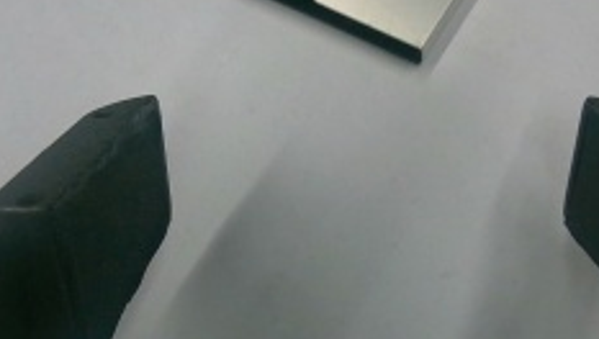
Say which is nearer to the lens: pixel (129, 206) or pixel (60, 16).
pixel (129, 206)
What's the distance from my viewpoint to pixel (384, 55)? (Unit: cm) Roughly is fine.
approx. 13 cm
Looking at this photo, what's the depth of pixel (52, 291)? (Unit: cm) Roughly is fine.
approx. 7 cm
